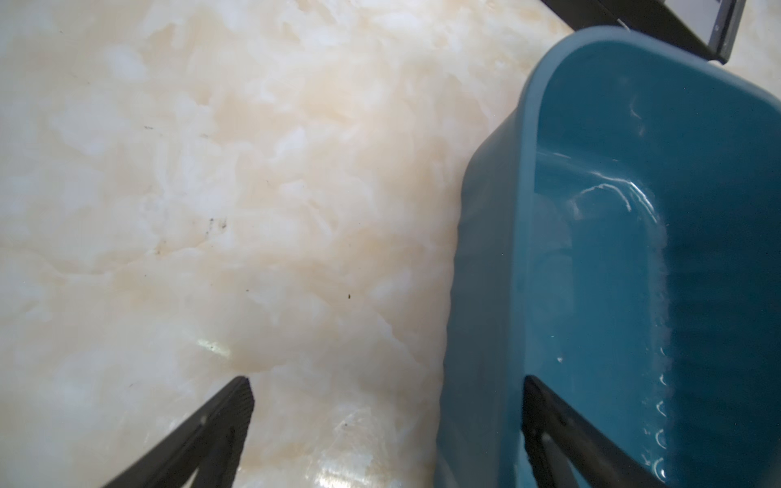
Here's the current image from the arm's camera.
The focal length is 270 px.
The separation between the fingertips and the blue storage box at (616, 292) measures 153 mm.
